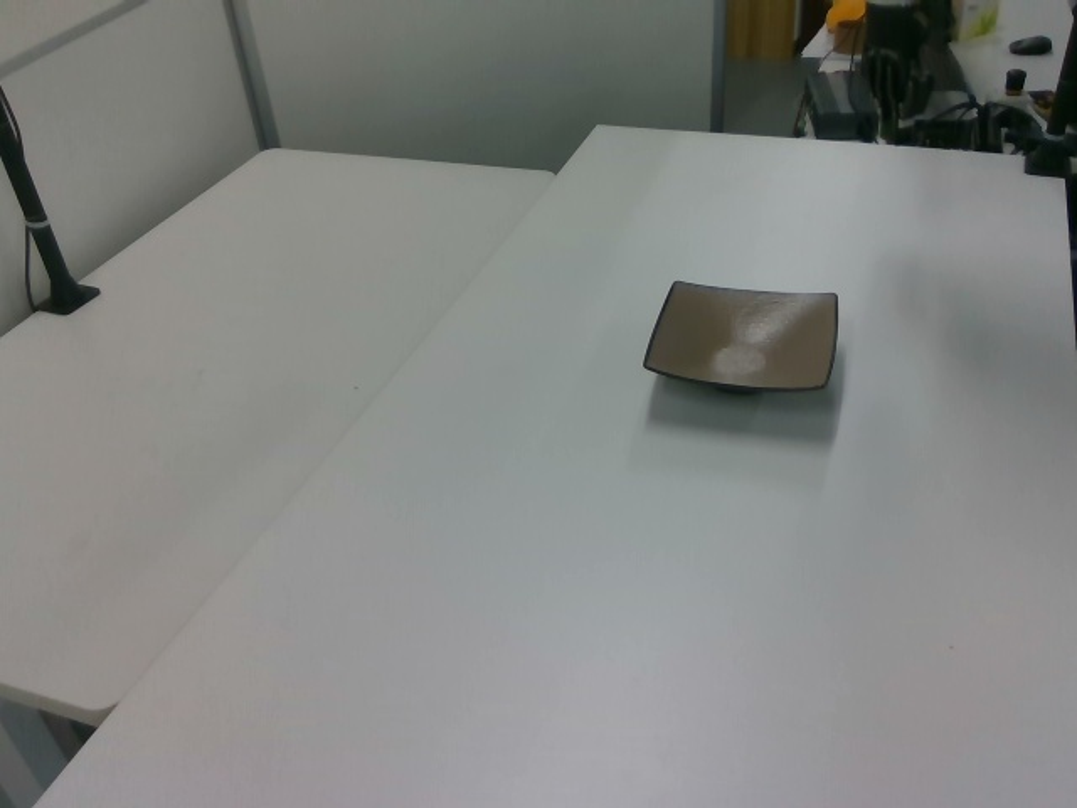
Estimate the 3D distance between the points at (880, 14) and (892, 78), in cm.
8.1
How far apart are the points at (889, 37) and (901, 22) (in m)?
0.021
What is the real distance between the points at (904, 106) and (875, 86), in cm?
6.5
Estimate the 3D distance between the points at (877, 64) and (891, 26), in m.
0.070
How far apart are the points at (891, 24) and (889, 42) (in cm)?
2.2
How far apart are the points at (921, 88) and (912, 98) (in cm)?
1.5
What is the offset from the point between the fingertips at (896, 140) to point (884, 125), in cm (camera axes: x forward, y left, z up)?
0.2, 1.4, 2.0
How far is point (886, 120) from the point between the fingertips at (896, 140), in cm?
2.9
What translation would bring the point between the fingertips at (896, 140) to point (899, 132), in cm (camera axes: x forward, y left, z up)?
-3.1, 0.7, 0.3
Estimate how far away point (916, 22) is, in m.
1.204
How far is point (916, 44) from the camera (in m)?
1.218
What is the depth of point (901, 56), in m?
1.232
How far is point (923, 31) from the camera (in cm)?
121.5
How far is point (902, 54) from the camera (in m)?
1.225
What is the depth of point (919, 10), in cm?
119.7
